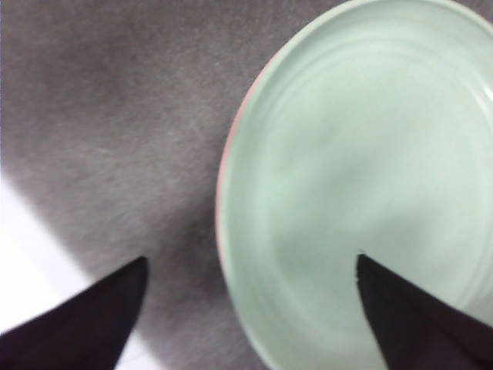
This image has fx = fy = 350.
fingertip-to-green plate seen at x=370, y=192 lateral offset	Right by 7 cm
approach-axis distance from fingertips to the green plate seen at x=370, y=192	8 cm
